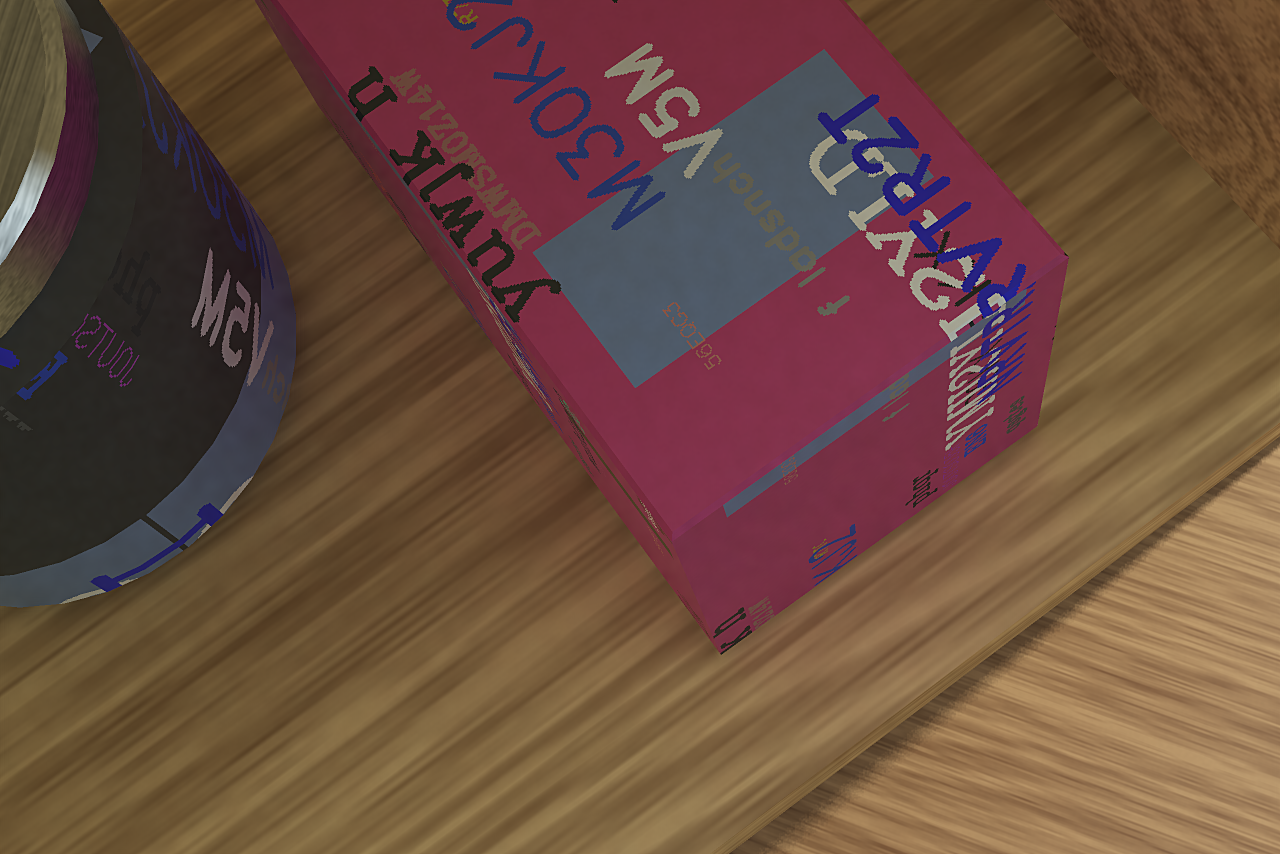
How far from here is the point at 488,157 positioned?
0.914ft

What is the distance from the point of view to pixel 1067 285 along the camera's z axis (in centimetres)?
33.9

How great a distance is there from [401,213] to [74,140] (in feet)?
0.285

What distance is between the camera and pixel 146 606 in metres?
0.342

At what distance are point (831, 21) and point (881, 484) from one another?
6.9cm

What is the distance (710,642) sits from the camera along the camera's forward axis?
328 millimetres

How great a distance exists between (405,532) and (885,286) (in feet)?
0.360

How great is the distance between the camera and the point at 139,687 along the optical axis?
0.338 m

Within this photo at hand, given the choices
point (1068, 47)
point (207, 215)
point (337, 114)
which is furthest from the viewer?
point (1068, 47)

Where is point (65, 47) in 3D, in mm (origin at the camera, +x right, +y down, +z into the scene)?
(-75, -50, 264)

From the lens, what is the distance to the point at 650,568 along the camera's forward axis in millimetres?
333

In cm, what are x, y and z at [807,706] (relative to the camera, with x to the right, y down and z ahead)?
(2.7, 4.5, 32.3)

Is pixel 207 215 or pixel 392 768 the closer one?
pixel 207 215

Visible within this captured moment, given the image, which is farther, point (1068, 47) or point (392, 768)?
point (1068, 47)

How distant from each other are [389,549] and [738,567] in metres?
0.076

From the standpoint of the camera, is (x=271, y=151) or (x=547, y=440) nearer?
(x=547, y=440)

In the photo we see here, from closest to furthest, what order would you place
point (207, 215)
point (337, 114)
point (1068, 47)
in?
point (207, 215) < point (337, 114) < point (1068, 47)

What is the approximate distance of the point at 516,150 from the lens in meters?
0.279

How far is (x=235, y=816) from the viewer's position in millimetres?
329

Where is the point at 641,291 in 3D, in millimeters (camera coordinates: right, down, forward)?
(0, -18, 270)

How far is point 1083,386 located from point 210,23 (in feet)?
0.567

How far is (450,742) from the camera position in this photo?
1.077 feet

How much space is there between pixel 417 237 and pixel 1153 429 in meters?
0.127
